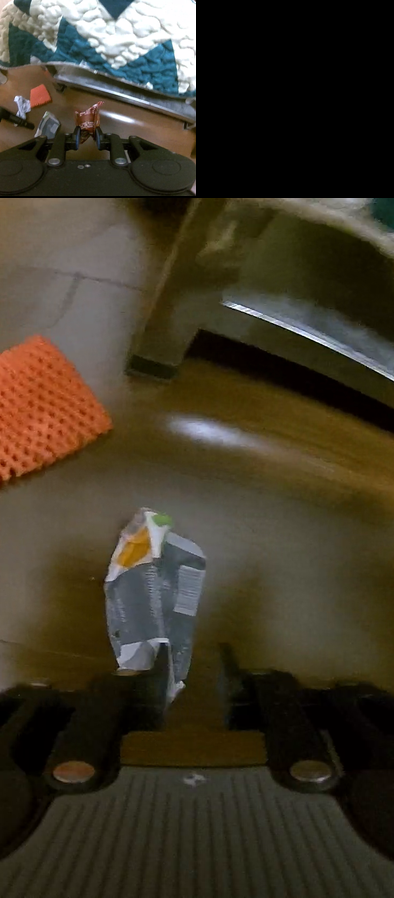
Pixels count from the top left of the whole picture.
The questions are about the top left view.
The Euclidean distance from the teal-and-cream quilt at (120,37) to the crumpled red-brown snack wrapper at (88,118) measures 11.5cm.
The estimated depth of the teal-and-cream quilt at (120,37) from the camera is 13.3cm.
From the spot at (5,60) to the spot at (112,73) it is 26.1cm.
